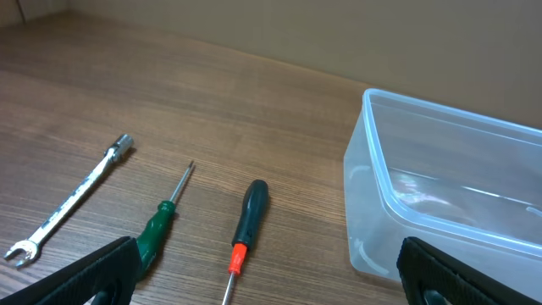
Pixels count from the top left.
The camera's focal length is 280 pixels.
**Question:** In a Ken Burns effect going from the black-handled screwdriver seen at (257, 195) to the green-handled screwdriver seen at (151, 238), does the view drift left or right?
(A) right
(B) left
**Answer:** (B) left

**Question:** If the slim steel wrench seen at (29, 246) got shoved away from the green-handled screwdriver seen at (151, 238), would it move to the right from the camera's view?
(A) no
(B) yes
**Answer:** (A) no

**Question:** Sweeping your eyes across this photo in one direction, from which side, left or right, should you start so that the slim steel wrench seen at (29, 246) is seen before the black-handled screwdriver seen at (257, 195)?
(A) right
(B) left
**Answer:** (B) left

